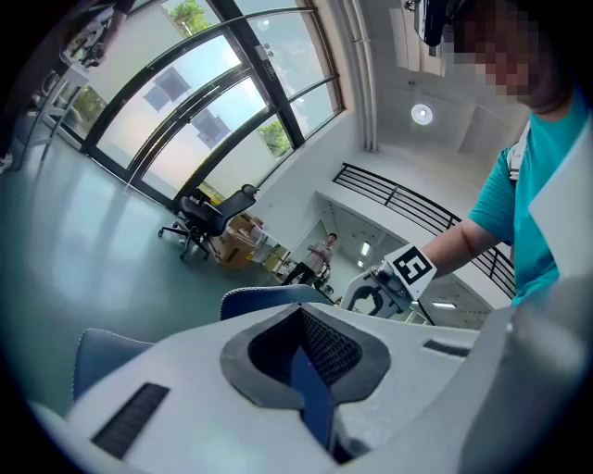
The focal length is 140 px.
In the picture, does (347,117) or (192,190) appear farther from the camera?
(347,117)

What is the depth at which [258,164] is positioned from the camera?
101.07 inches

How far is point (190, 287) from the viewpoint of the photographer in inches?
41.78

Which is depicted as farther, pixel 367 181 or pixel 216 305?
pixel 367 181

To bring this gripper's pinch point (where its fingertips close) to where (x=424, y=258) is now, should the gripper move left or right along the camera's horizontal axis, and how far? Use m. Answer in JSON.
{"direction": "right", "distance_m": 0.211}

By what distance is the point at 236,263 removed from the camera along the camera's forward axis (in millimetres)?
2076

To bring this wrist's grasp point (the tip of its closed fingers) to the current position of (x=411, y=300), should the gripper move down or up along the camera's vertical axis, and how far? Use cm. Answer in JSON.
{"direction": "down", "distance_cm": 6.2}

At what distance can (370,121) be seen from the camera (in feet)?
9.999

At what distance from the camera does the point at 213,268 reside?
5.414 feet

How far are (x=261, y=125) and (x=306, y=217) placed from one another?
2.623 metres

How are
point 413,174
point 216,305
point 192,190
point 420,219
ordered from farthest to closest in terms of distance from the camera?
point 413,174 > point 420,219 > point 192,190 > point 216,305

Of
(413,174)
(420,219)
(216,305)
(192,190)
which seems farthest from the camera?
(413,174)

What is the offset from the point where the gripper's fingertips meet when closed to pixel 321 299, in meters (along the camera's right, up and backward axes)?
(0.058, -0.126, -0.257)

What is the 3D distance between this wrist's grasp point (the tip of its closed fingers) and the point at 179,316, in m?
1.188

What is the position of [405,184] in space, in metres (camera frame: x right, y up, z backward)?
(2.797, 1.337, -3.003)

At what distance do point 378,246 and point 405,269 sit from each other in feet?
14.083

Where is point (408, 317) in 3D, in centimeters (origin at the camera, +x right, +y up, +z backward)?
(529.1, -393.4, -512.1)

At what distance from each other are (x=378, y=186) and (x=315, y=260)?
255.5 centimetres

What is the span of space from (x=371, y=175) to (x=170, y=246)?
14.697 feet

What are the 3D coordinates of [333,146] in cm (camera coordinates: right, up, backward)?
(90.3, 231.4, -320.5)

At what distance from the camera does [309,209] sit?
400.9cm

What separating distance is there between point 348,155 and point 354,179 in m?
0.892

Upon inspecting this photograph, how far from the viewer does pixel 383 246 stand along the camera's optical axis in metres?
3.774

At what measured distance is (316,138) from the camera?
2.815 meters

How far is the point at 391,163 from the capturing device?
132.70 inches

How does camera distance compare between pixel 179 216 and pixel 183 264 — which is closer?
pixel 183 264

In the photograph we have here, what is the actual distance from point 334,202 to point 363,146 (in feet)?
8.288
